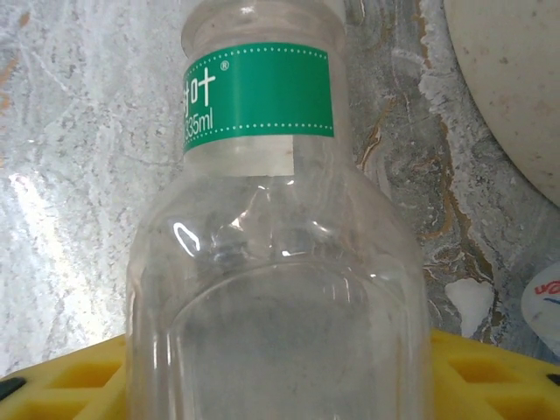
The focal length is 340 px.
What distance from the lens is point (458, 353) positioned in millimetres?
71

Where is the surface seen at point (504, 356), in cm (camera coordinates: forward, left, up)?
(6.9, -4.6, -3.0)

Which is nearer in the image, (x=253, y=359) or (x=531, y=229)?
(x=253, y=359)

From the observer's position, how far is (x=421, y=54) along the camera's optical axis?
119 mm

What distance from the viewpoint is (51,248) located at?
10.4 centimetres

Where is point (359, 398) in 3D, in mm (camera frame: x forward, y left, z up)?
(63, -14, -35)

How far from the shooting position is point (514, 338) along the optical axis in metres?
0.126

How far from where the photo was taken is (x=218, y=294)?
0.066 metres

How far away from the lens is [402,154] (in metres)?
0.119

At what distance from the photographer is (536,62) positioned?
9.3cm

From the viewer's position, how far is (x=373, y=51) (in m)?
0.117

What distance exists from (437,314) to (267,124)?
9.2 centimetres

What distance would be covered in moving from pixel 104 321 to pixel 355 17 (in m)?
0.130

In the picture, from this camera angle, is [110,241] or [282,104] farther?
[110,241]

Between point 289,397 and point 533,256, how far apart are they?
4.51 inches

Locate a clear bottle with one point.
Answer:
(280,262)

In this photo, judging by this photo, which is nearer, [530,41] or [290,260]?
[290,260]
